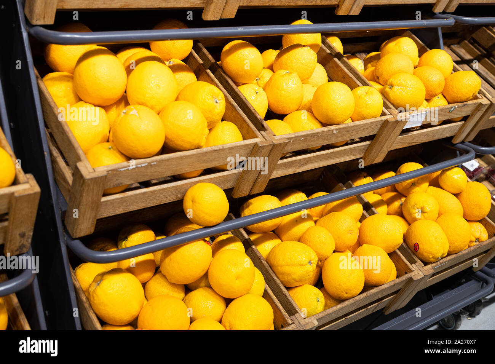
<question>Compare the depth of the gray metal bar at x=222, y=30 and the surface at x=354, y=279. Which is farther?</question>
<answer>The surface at x=354, y=279</answer>
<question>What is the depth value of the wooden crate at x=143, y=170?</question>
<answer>About 1.068 meters</answer>
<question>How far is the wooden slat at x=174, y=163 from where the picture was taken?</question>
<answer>About 1.096 meters</answer>
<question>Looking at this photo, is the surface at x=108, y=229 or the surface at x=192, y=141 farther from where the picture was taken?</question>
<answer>The surface at x=108, y=229</answer>
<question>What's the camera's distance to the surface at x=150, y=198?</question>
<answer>About 1.117 meters</answer>
